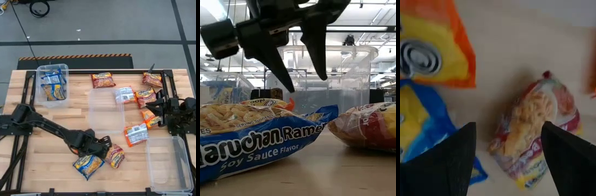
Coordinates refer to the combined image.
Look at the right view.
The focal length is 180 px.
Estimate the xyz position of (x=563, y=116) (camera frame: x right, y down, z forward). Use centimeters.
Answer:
(6.3, 1.8, 16.9)

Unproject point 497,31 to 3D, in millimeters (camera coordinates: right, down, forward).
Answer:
(-1, -59, 157)

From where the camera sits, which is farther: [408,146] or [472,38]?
[472,38]

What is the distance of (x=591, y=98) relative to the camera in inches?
9.80

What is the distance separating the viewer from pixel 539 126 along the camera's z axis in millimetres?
162

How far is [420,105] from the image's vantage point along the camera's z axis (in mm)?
127

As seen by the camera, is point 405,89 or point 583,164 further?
point 405,89

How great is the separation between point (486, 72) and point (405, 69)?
8.0 centimetres

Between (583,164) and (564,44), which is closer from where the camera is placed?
(583,164)

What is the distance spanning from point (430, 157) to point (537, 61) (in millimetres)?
154

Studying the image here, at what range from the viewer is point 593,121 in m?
0.27

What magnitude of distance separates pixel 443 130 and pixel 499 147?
55 mm

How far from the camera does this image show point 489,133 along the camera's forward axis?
19.7 cm

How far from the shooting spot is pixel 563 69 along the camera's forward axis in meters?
0.21

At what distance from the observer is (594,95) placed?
0.25 metres

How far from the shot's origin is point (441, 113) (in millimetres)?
139

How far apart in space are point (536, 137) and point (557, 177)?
81 mm
